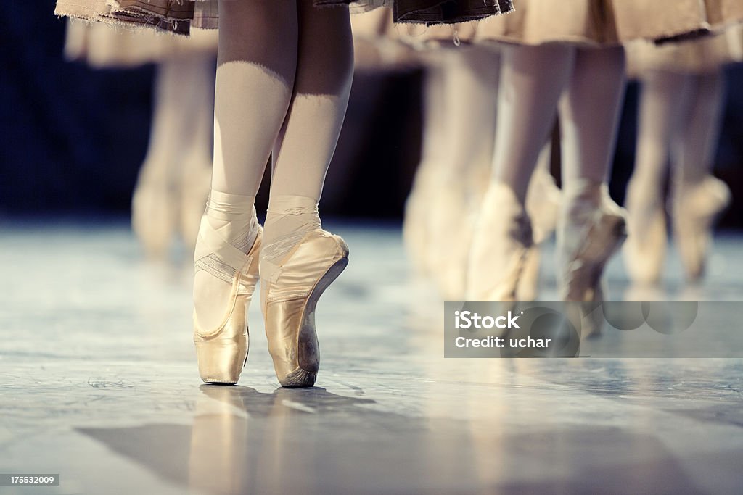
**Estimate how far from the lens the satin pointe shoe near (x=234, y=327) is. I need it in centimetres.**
206.0cm

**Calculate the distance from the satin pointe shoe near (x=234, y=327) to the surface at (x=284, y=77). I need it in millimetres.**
342mm

